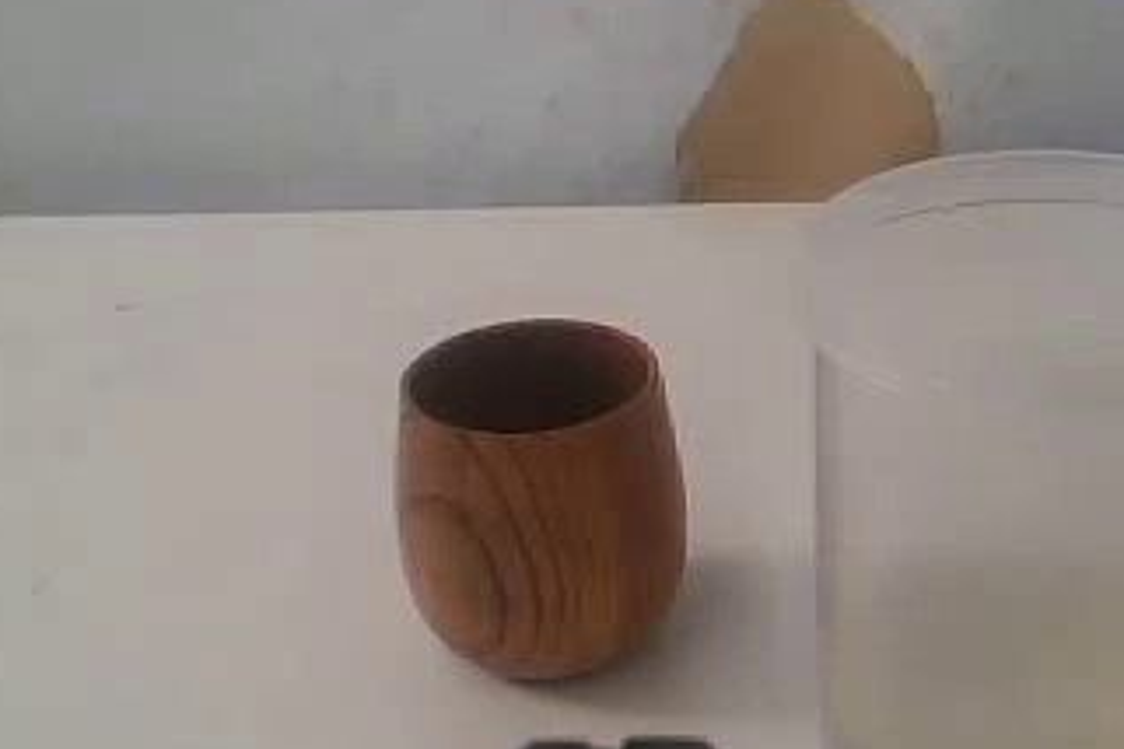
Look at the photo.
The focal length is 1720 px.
In terms of depth, which comes first from the camera: the frosted plastic cup at pixel (1045, 533) or the wooden cup at pixel (540, 502)?

The frosted plastic cup.

Can I get the width of the wooden cup at pixel (540, 502)?

~7 cm.

Q: distance between the frosted plastic cup at pixel (1045, 533) and the wooden cup at pixel (540, 502)?

~13 cm.

